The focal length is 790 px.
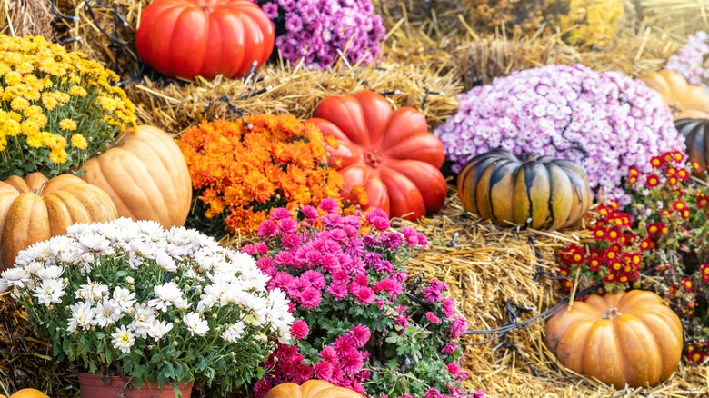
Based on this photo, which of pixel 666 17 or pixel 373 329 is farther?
pixel 666 17

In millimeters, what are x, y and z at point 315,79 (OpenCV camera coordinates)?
(-204, -630, 4160)

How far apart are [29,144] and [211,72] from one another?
1543 mm

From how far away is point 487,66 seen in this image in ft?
16.2

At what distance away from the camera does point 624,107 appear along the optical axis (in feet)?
13.8

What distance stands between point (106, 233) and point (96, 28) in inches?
86.3

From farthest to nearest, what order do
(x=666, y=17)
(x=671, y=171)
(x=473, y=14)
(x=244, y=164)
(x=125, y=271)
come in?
(x=666, y=17)
(x=473, y=14)
(x=671, y=171)
(x=244, y=164)
(x=125, y=271)

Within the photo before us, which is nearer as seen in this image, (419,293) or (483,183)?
(419,293)

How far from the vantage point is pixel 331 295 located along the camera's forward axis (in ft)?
8.02

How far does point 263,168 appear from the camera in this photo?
3369 mm

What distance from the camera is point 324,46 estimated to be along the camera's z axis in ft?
14.8

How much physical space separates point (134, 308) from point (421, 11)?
15.1 ft

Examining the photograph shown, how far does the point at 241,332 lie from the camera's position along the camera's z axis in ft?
6.32

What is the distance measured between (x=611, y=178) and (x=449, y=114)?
97 cm

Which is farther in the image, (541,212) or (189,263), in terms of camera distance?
(541,212)

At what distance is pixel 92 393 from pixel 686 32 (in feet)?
20.6

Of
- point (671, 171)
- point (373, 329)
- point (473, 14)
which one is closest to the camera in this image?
point (373, 329)

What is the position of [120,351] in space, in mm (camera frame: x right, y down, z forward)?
(-564, 367, 1903)

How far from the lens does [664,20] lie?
685cm

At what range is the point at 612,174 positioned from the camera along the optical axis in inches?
160

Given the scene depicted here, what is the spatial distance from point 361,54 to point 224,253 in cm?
272

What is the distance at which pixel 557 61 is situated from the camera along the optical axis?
5.15 meters

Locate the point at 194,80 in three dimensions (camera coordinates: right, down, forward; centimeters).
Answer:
(-81, -60, 400)
